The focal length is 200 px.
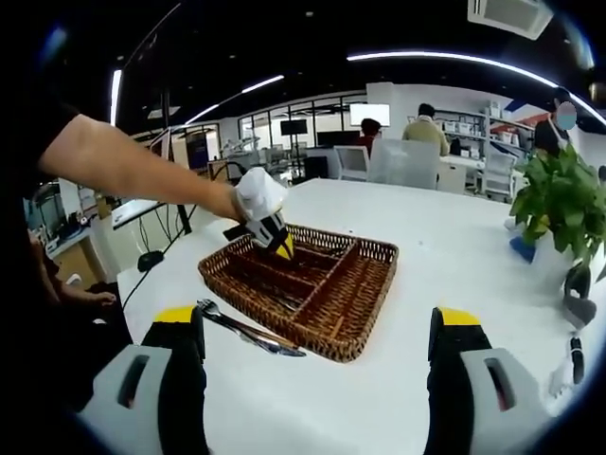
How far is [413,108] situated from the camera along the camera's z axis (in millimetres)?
3997

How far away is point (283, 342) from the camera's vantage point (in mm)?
256

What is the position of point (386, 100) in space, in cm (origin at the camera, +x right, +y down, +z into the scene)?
(188.8, -311.6, 422.4)

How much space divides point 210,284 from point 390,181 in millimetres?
1141

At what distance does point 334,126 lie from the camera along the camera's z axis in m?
5.357

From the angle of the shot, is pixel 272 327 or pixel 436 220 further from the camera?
pixel 436 220

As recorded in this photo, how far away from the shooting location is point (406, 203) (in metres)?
0.780

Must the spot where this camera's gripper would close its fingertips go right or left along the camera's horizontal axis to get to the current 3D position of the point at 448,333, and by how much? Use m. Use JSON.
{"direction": "right", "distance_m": 0.055}

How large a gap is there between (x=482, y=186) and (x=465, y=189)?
69.6cm

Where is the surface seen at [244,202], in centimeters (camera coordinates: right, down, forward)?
(-10.2, -2.8, 28.5)

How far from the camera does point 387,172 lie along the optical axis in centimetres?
119.0

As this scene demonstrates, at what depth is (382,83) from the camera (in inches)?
163.85

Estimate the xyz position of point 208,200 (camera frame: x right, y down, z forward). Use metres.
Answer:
(-0.183, -0.036, 0.314)

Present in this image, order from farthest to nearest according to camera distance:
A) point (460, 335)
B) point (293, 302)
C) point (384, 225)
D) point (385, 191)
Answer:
1. point (385, 191)
2. point (384, 225)
3. point (293, 302)
4. point (460, 335)

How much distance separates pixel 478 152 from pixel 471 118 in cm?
88.9

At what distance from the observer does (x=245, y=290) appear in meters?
0.363

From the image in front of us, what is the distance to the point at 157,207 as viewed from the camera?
530 millimetres

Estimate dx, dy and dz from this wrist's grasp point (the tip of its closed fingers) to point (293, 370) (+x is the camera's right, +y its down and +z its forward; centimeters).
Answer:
(-3.9, 14.4, 8.4)

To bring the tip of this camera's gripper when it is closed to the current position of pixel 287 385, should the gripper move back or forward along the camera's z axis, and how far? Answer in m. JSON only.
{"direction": "forward", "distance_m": 0.060}

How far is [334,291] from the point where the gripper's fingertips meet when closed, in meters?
0.235

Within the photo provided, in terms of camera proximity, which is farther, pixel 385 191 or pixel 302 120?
pixel 302 120

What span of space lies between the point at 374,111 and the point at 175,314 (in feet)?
11.308

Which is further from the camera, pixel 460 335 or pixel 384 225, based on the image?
pixel 384 225

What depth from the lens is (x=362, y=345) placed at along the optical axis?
229 millimetres

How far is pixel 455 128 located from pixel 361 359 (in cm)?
524.2

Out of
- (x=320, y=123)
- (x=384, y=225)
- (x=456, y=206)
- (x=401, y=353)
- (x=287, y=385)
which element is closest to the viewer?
(x=287, y=385)

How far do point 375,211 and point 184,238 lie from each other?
0.711 meters
